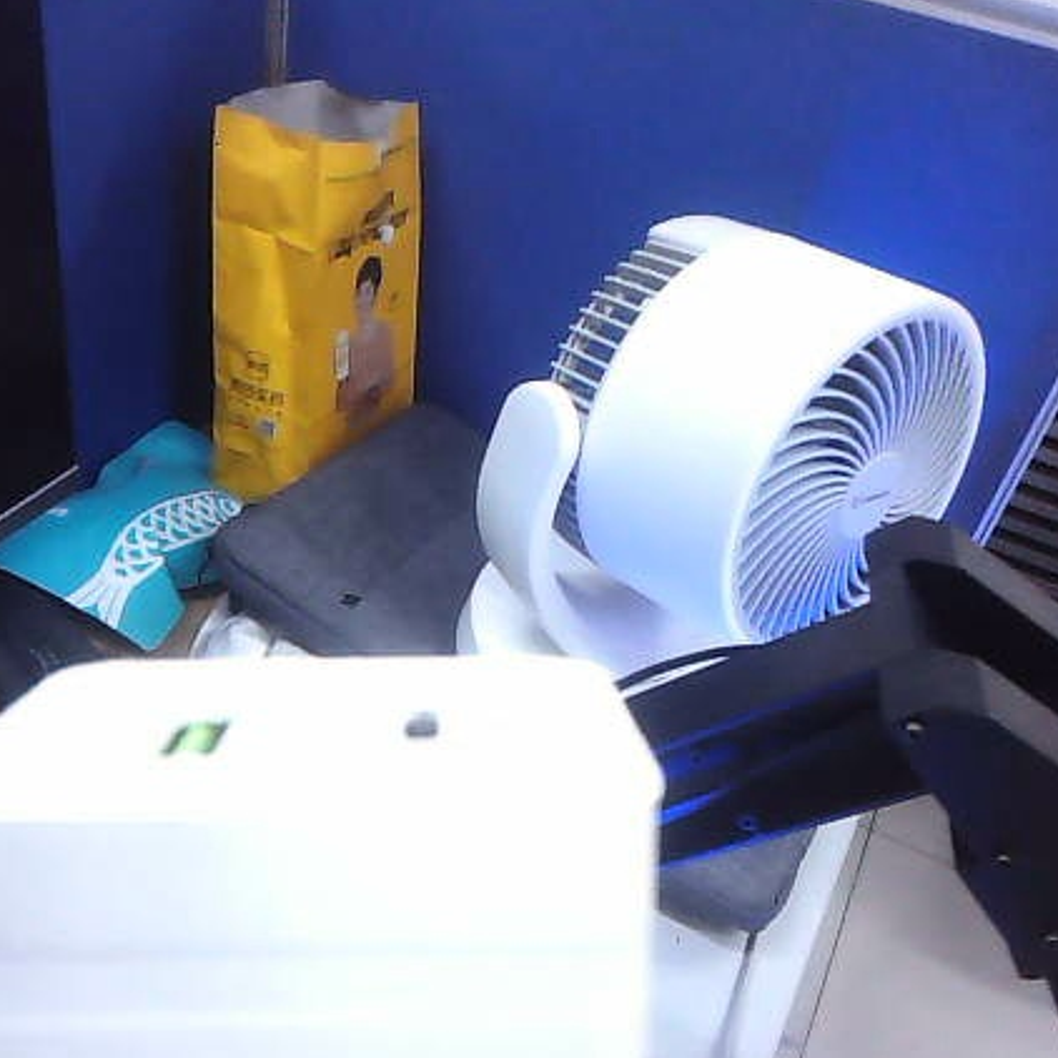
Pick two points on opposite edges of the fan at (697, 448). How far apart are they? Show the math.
True size: about 24.5 cm
Edges: (498, 421), (955, 485)
Apparent size = sqrt((955 - 498)^2 + (485 - 421)^2) = 461 px
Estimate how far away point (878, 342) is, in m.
0.513
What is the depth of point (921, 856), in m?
1.808
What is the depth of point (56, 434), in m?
0.624
